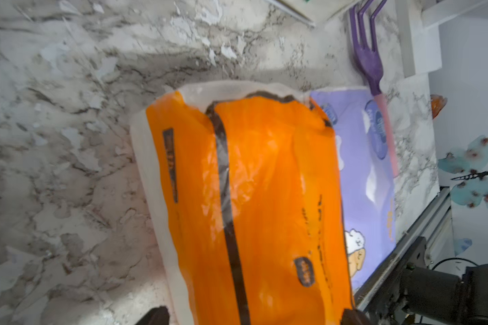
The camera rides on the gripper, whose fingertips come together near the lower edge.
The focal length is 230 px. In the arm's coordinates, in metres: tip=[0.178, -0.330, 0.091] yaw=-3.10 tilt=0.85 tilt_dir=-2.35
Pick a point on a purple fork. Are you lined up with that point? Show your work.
Purple fork: at (366, 55)
Going straight down, the gripper lands at: (254, 320)
Offset right in the picture ≈ 0.216 m
Offset up in the picture ≈ 0.218 m
Picture right, in the arm's axes = (cos(yaw), sin(yaw)) = (cos(-3.10), sin(-3.10)) = (-0.999, -0.042)
Picture up, in the arm's axes = (-sin(yaw), cos(yaw)) = (0.042, -0.999)
Move = offset right × picture right + offset up × picture up = 0.216 × (-0.999, -0.042) + 0.218 × (0.042, -0.999) = (-0.207, -0.227) m
Goal = tip + move = (0.178, -0.330) + (-0.207, -0.227) = (-0.029, -0.557) m
Length of the move = √((-0.207)² + (-0.227)²) = 0.307 m
Lined up (within 0.02 m)? 0.307 ≥ 0.02, so no
